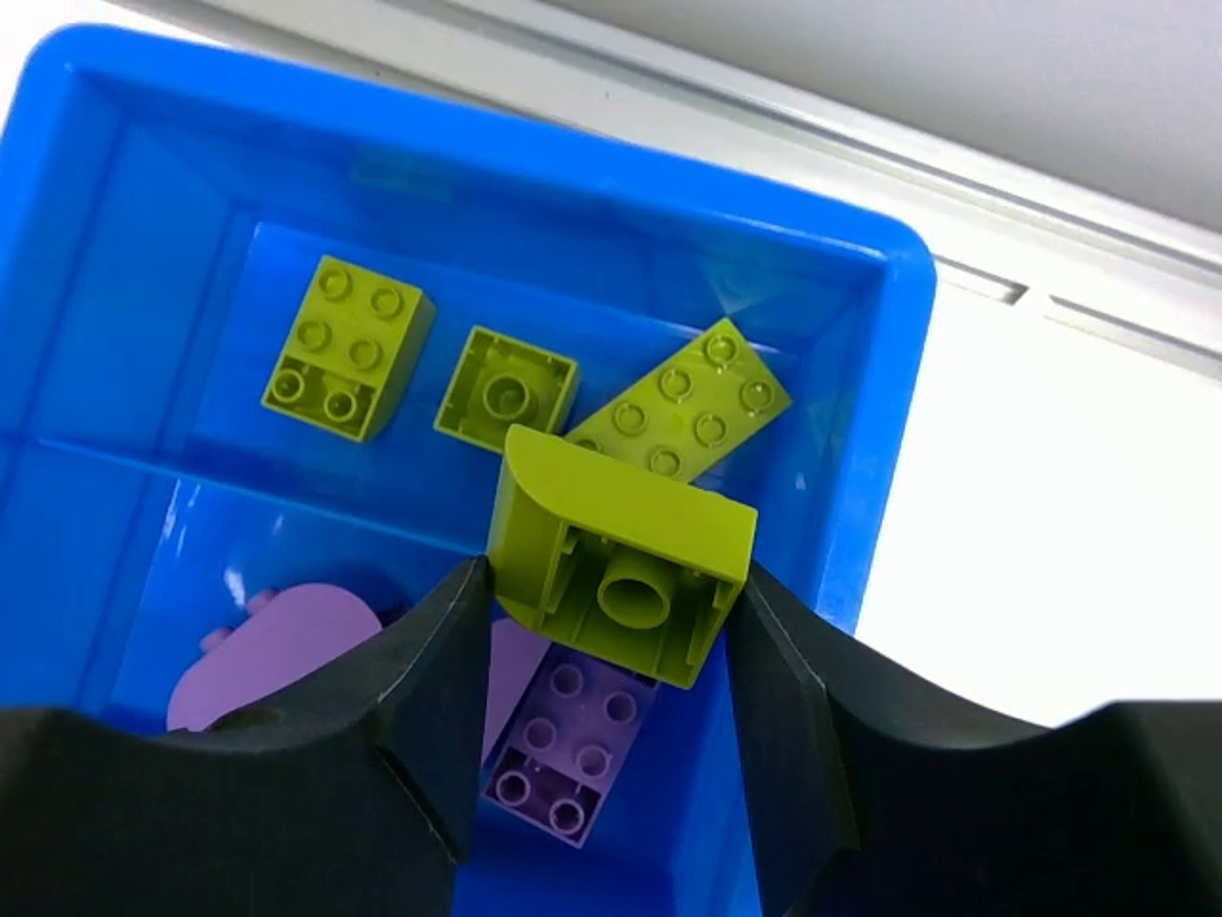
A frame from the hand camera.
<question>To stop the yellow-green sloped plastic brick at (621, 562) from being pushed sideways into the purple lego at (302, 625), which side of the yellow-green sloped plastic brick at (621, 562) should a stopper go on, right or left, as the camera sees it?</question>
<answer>left</answer>
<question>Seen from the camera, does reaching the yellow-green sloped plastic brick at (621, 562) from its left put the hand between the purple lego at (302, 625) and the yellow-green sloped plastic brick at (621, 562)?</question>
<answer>yes</answer>
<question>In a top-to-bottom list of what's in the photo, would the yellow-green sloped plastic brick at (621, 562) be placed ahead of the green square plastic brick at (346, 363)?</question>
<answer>no</answer>
